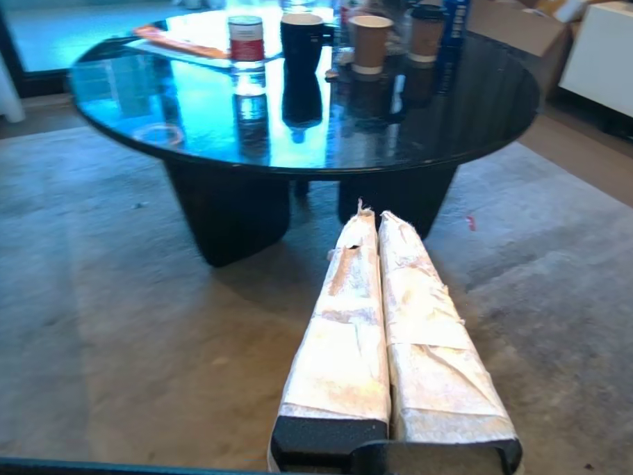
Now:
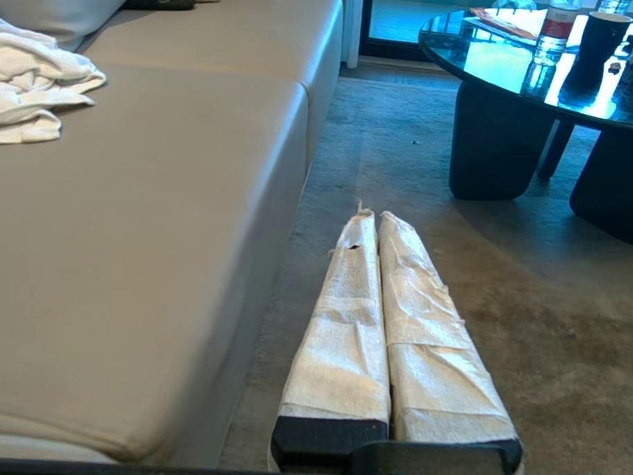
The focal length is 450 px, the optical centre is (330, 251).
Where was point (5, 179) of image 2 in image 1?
out of view
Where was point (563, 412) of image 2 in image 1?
out of view
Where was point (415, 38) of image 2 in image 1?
hidden
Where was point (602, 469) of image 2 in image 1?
out of view
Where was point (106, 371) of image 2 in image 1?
out of view
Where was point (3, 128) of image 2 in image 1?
out of view
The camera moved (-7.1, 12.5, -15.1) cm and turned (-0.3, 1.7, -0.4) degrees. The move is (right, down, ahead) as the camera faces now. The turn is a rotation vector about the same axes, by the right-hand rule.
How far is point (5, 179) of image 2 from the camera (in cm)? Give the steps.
Same point in image 1: out of view, so can't triangulate
Depth ≈ 55.5 cm
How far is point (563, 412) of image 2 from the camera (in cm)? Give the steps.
Same point in image 1: out of view, so can't triangulate
Depth ≈ 84.9 cm
